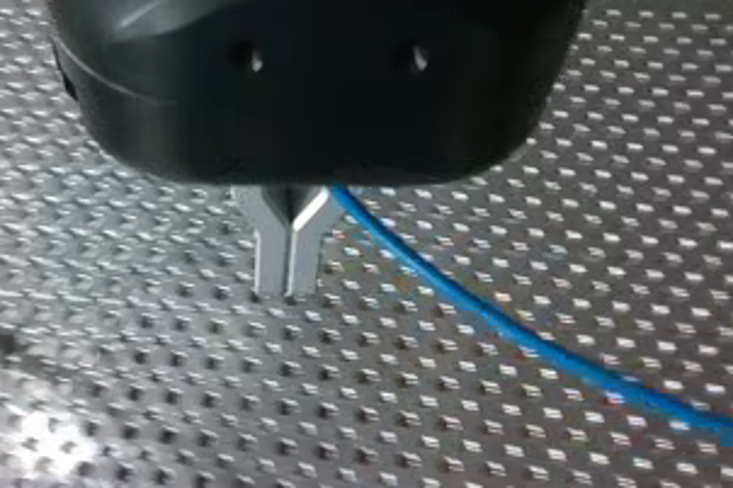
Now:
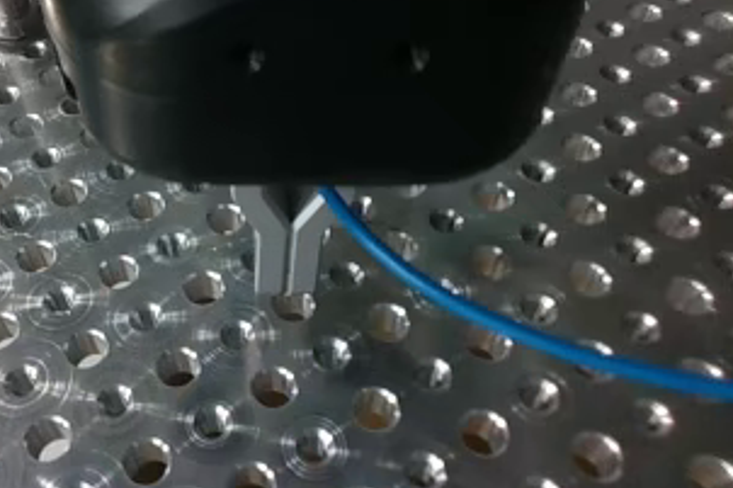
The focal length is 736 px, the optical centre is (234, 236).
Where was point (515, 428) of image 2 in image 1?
out of view
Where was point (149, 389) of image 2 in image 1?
out of view
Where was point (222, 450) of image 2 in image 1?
out of view
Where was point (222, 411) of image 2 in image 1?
out of view
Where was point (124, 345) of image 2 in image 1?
out of view
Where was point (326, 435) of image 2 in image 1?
out of view
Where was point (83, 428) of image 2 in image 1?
out of view
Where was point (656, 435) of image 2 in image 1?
out of view
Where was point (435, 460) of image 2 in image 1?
out of view
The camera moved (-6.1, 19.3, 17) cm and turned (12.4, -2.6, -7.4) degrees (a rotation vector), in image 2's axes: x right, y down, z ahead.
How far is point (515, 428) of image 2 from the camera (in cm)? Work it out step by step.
In image 1: out of view, so can't triangulate
Depth by eye ~ 14.0 cm
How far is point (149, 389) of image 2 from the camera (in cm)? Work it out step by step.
In image 1: out of view, so can't triangulate
Depth by eye ~ 14.8 cm
